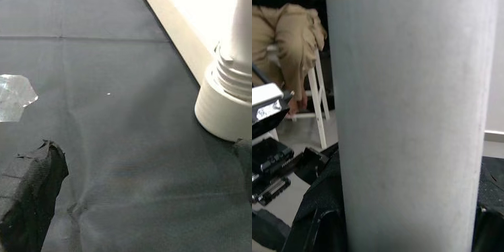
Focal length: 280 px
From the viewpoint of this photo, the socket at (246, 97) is 155 mm away.
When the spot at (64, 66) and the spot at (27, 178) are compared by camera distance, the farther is the spot at (64, 66).
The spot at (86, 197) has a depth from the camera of 140 mm.
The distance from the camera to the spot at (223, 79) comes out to 159 mm.
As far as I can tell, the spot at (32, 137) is 168 mm from the camera.
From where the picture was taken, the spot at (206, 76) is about 172 mm away.
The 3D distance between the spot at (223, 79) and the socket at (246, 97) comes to 17 mm.
